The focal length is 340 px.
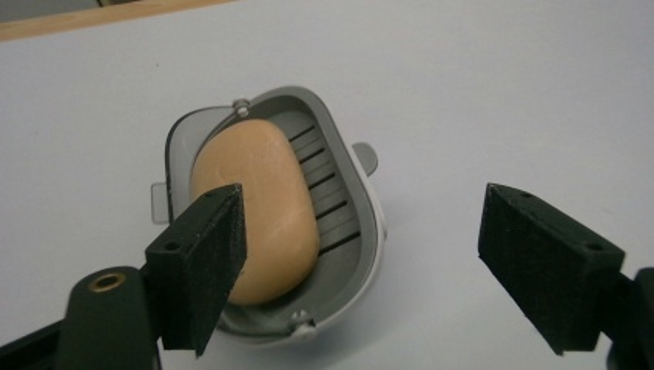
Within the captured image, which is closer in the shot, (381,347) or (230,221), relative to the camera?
(230,221)

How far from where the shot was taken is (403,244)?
7.75 inches

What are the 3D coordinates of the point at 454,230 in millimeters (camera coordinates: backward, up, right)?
(-203, -27, 77)

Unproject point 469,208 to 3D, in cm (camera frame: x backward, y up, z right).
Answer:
(-21.2, -1.5, 9.0)

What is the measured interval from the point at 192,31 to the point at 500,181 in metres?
0.292

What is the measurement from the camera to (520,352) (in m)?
0.166

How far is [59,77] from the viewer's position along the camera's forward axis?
0.871 ft

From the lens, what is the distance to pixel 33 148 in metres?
0.225

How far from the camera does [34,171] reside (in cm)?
21.4

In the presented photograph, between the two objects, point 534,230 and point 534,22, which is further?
point 534,22

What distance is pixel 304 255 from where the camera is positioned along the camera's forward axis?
0.143 m

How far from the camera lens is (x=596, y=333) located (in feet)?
0.223

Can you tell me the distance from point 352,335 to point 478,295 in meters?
0.073

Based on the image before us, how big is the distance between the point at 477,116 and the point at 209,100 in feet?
0.686

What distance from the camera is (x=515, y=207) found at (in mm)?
84

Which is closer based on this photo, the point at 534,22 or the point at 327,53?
the point at 327,53

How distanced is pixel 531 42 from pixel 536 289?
33.1 centimetres

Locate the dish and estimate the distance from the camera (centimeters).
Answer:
(350, 191), 16.0 centimeters
